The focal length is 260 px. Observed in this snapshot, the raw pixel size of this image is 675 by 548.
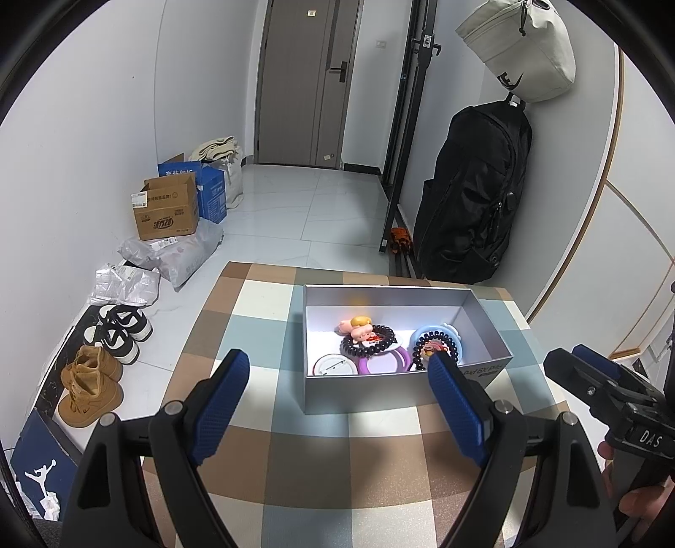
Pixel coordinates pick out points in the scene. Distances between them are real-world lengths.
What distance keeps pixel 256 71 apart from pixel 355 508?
2.700 meters

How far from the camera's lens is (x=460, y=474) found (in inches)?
6.27

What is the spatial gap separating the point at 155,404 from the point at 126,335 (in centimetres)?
22.5

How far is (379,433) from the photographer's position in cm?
19.3

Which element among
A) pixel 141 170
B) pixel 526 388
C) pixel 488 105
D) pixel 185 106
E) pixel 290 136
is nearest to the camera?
pixel 526 388

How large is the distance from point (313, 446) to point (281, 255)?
1.011 meters

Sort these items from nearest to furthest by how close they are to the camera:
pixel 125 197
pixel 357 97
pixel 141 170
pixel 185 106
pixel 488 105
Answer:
pixel 488 105 < pixel 125 197 < pixel 141 170 < pixel 185 106 < pixel 357 97

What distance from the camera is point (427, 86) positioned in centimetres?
94.2

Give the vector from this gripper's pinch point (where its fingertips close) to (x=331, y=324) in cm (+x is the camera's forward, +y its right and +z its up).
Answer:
(13.7, -0.6, -0.4)

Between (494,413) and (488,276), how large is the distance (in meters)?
0.600

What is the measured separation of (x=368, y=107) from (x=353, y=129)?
0.850 ft

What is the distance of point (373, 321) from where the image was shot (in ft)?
0.890

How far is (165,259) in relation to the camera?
0.822m

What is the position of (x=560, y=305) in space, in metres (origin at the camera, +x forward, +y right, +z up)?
(0.400, 0.476, -0.039)

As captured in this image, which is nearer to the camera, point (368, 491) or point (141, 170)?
point (368, 491)

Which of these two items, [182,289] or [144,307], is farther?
[182,289]

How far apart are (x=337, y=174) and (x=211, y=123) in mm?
1209

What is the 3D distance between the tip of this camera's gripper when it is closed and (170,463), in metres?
0.097

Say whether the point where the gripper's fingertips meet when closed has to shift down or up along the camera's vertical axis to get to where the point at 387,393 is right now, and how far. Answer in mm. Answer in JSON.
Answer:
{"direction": "down", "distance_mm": 48}

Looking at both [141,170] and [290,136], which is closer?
[141,170]

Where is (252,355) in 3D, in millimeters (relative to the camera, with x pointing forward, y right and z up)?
(239, -82, -67)

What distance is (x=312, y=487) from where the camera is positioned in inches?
5.90

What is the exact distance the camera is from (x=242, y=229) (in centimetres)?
126.2

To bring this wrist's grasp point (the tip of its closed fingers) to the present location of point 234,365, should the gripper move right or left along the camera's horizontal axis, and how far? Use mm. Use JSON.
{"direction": "left", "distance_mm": 39}

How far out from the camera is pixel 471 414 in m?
0.065

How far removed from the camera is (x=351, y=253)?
1205mm

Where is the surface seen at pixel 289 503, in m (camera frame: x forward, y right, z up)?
(0.137, -0.035, -0.157)
